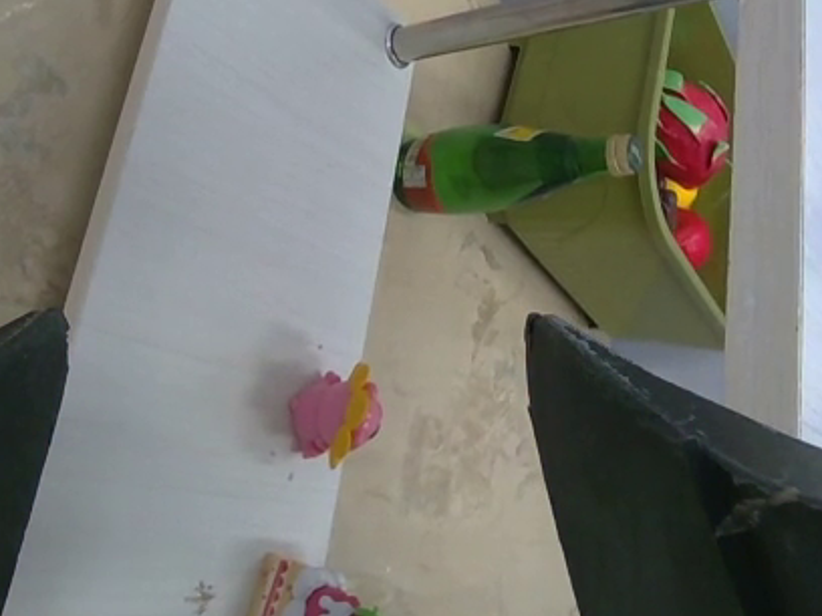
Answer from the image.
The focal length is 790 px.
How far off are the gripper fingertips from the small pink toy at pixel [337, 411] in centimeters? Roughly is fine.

28 cm

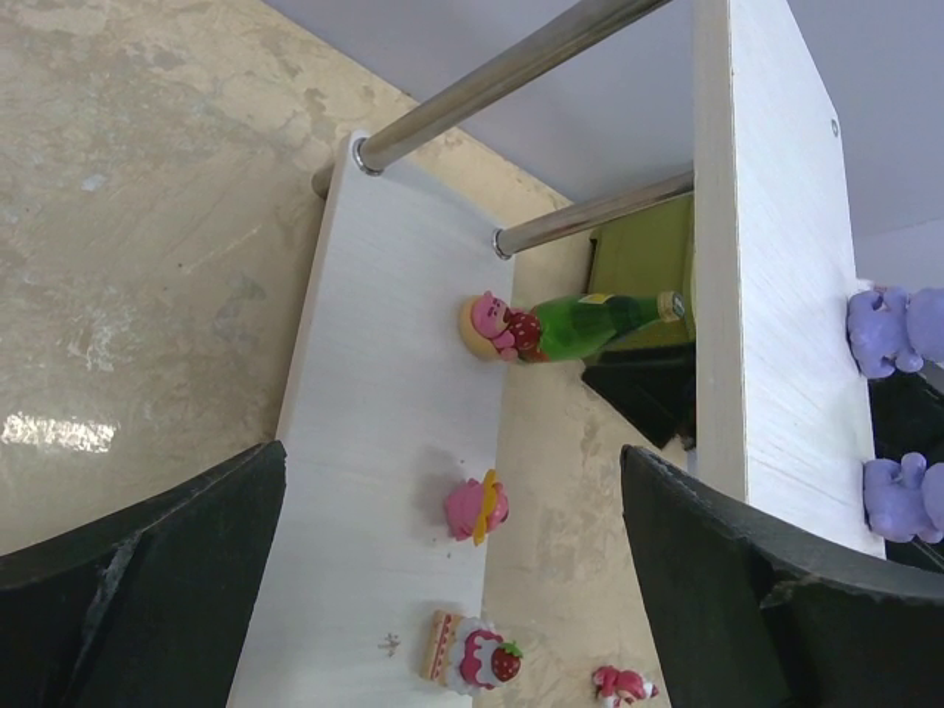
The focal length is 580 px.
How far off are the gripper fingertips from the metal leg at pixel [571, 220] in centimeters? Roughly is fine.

38 cm

